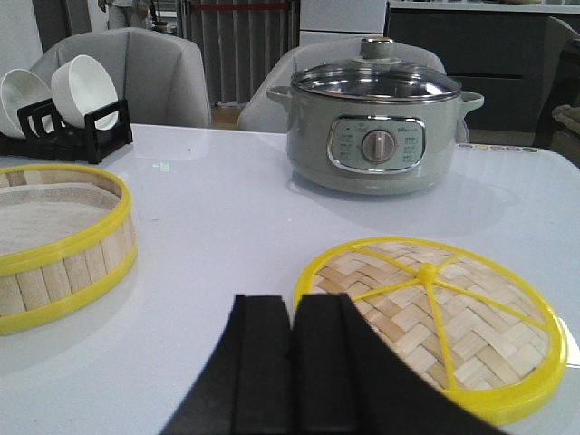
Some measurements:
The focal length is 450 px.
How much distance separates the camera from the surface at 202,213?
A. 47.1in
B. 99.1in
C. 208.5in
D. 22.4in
D. 22.4in
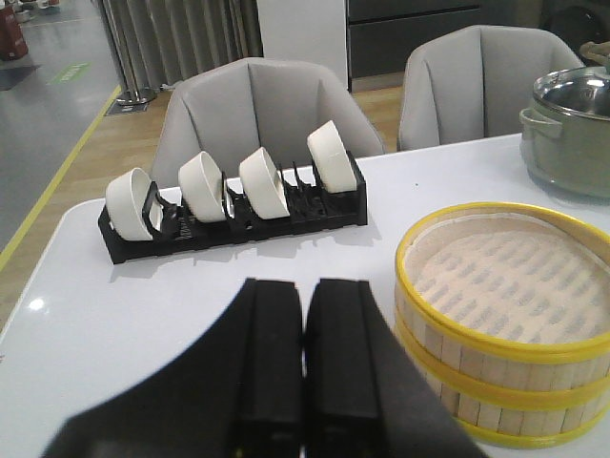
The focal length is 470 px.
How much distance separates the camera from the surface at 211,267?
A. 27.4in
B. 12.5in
A. 27.4in
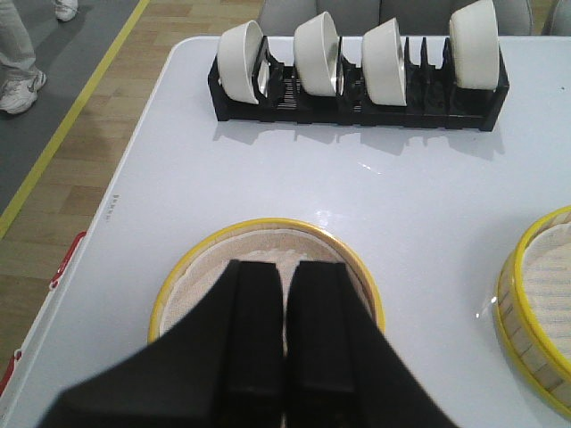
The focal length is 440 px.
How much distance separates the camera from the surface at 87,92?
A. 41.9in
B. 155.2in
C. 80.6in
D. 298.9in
C. 80.6in
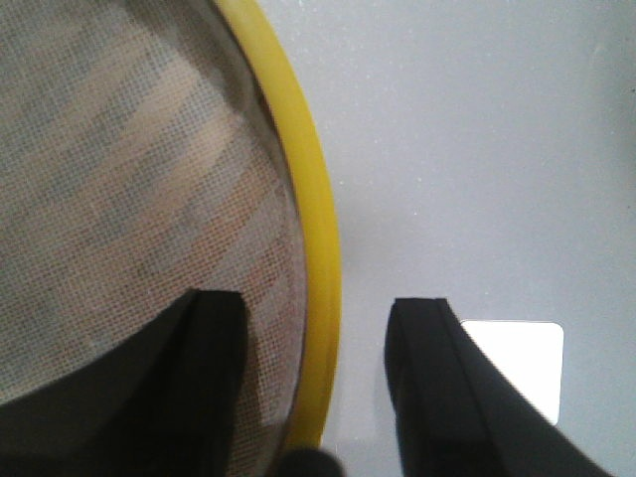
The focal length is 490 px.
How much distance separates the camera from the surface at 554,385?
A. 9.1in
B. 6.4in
B. 6.4in
